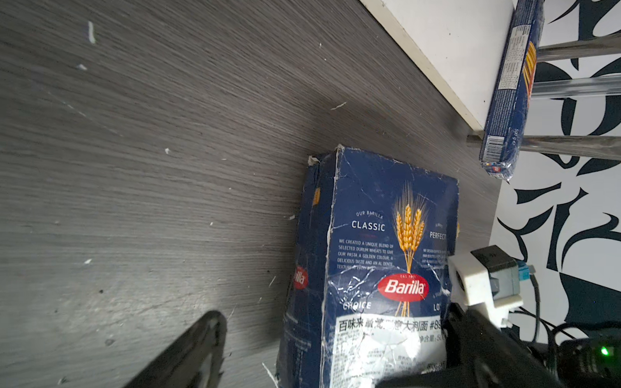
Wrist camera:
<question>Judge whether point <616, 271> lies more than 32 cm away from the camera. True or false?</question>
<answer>True.</answer>
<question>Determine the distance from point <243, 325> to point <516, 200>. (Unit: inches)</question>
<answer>Around 32.7 in.</answer>
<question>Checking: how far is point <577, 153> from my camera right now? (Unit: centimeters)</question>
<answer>Around 37.5 cm.</answer>
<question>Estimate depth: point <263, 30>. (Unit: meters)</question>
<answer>Around 0.205 m.</answer>
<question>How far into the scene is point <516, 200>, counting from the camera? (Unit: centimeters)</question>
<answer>Around 72.0 cm.</answer>
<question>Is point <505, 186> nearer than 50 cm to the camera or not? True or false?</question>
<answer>False.</answer>
